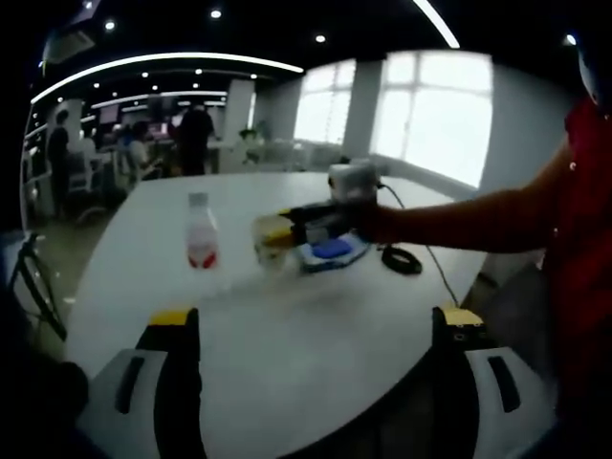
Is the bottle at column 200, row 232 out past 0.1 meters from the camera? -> Yes.
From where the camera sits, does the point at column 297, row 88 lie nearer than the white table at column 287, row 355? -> No.
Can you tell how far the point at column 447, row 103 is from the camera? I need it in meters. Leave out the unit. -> 1.77
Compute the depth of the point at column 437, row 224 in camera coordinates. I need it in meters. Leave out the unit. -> 0.26
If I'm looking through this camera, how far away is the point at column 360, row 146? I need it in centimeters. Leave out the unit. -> 306
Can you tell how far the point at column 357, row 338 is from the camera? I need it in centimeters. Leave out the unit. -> 26
